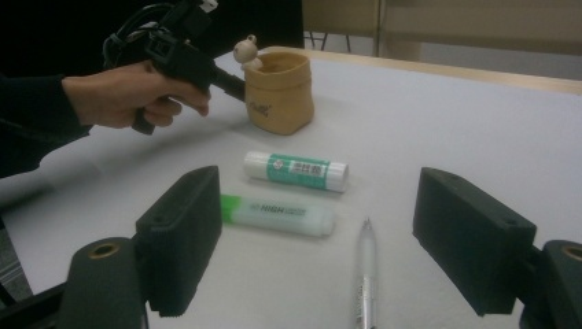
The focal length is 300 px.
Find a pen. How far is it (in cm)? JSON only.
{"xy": [367, 243], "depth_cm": 20.8}
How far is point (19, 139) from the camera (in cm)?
26.9
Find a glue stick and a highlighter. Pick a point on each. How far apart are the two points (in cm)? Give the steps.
Glue stick: at (290, 169), depth ≈ 26.7 cm
Highlighter: at (306, 220), depth ≈ 22.5 cm
Difference across the image ≈ 4.0 cm
Depth difference = 26.7 − 22.5 = 4.2 cm
Distance = √(difference across the image² + depth difference²) = √(4.0² + 4.2²) = 5.8 cm
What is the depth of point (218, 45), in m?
1.038
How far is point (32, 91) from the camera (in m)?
0.265
